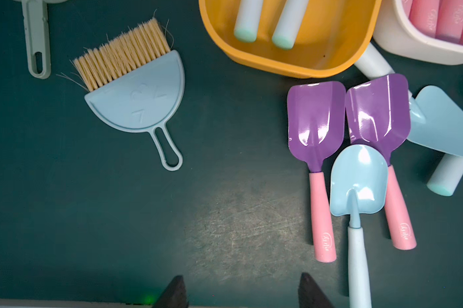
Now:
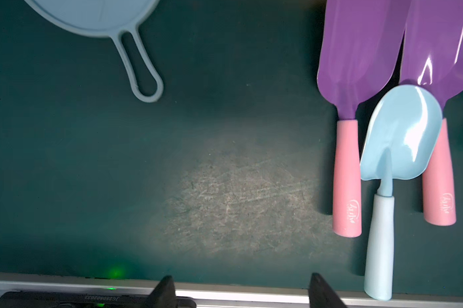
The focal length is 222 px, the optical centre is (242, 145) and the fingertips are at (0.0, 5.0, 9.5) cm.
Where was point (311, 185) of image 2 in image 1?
[296, 222]
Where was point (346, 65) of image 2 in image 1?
[309, 135]
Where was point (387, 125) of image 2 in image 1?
[346, 173]
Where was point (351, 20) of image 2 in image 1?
[306, 107]
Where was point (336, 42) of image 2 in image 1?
[299, 121]
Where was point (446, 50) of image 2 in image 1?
[382, 118]
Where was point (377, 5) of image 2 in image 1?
[322, 97]
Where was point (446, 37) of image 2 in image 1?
[380, 110]
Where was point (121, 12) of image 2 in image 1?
[155, 116]
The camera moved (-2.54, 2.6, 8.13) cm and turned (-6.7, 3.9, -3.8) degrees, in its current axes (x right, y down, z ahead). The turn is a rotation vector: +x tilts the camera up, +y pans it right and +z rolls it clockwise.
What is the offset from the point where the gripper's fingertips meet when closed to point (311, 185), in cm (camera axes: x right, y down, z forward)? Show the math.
In image 1: (296, 222)
Lens distortion: small
With the camera's turn undone = (296, 222) rotated by (6.7, -3.9, 3.8) degrees = (275, 196)
Shift in x = 275 - 311 = -36 px
Pixels from centre = 275 - 242 = 33 px
Depth = (focal length * move right - pixels from centre * move ahead) / shift = (222 * (-2.54) - 33 * 8.13) / (-36) = (-563.88 - 268.29) / (-36) = -832.17 / (-36) = 23.1 cm
Right of the camera: about 7.1 cm
Down from the camera: about 3.9 cm
Offset = (right, down, depth) - fingertips = (7.1, 3.9, 23.1) - (0.0, 5.0, 9.5) = (7.1, -1.1, 13.6) cm
Is that point where the fingertips would close? no
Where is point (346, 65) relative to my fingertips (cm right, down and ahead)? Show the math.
In image 1: (309, 135)
Lens distortion: small
With the camera's turn undone = (309, 135) rotated by (6.7, -3.9, 3.8) degrees = (295, 113)
Shift in x = 295 - 346 = -51 px
Pixels from centre = 295 - 242 = 53 px
Depth = (focal length * move right - pixels from centre * move ahead) / shift = (222 * (-2.54) - 53 * 8.13) / (-51) = (-563.88 - 430.89) / (-51) = -994.77 / (-51) = 19.5 cm
Right of the camera: about 9.1 cm
Down from the camera: about -6.6 cm
Offset = (right, down, depth) - fingertips = (9.1, -6.6, 19.5) - (0.0, 5.0, 9.5) = (9.1, -11.6, 10.0) cm
Is that point where the fingertips would close? no
